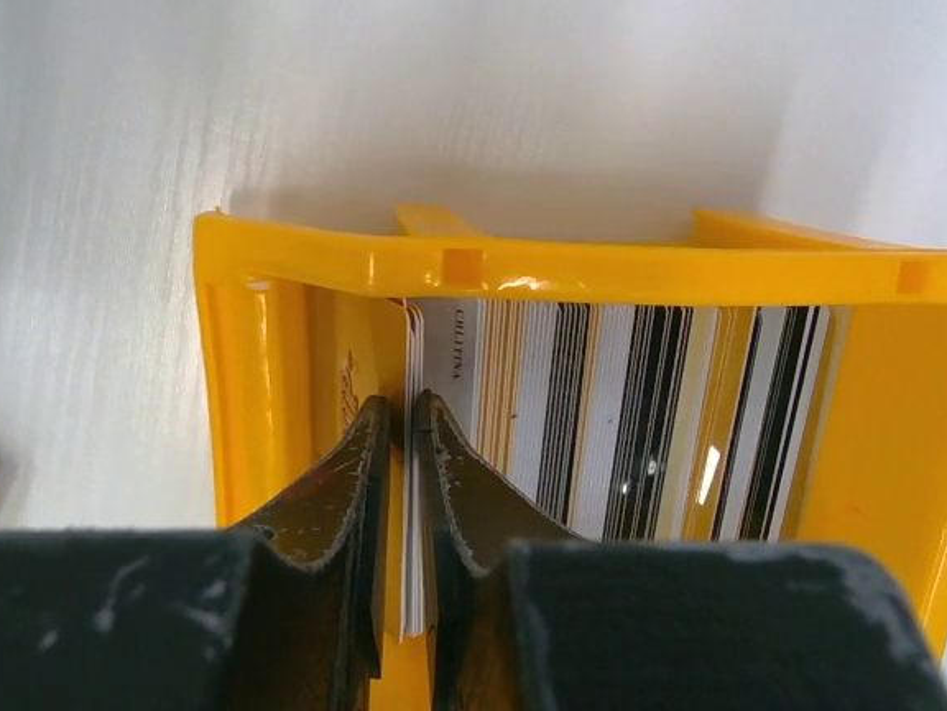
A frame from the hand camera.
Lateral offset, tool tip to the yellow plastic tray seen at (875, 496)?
Should be 12.4 cm right.
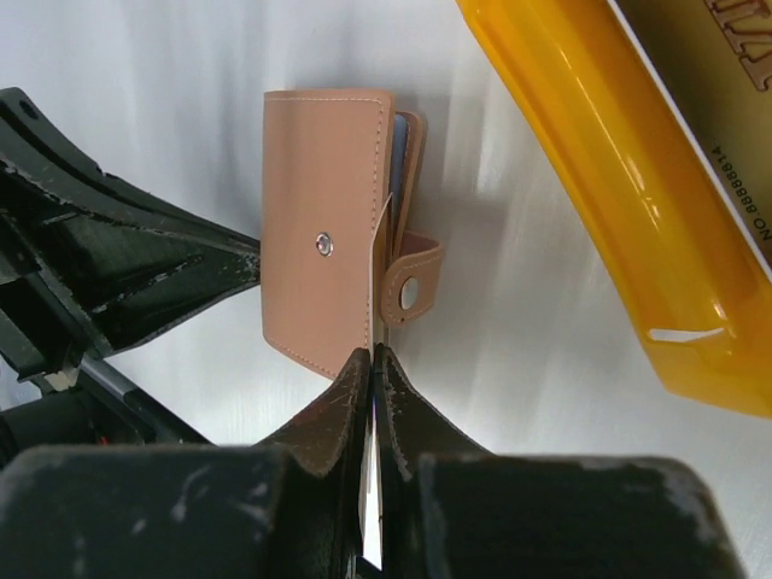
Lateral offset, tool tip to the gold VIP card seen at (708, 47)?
Should be 7.3 cm right.
